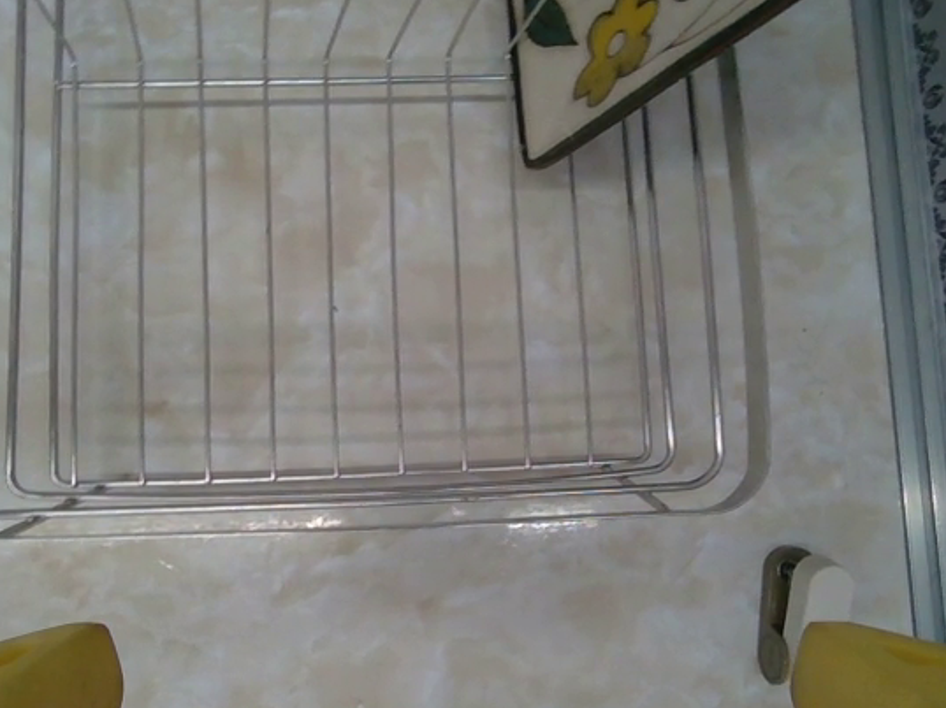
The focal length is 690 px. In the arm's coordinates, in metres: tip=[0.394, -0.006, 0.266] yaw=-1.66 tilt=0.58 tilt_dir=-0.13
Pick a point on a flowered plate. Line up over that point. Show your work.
Flowered plate: pixel (630, 48)
Spot straight below the gripper: (440, 535)
Gap right in the image ≈ 0.075 m
Gap up in the image ≈ 0.197 m
Image right, in the arm's axes = (cos(yaw), sin(yaw)) = (cos(-1.66), sin(-1.66)) = (-0.089, -0.996)
Image up, in the arm's axes = (-sin(yaw), cos(yaw)) = (0.996, -0.089)
Move = gap right × image right + gap up × image up = 0.075 × (-0.089, -0.996) + 0.197 × (0.996, -0.089) = (0.190, -0.092) m
Goal = tip + move = (0.394, -0.006) + (0.190, -0.092) = (0.584, -0.098) m
Length of the move = √(0.190² + (-0.092)²) = 0.211 m
Lined up before moving (within 0.02 m)? 0.211 ≥ 0.02, so no
